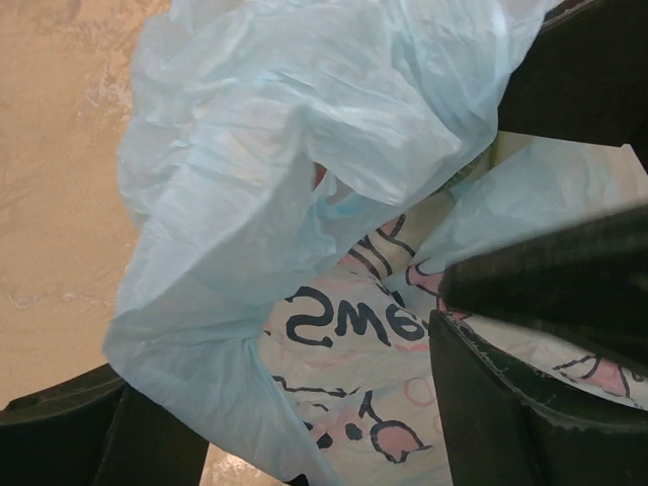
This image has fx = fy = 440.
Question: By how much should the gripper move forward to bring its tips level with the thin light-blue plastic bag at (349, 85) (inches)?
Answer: 0.6in

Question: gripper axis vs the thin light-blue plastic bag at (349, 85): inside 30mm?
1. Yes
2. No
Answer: 2

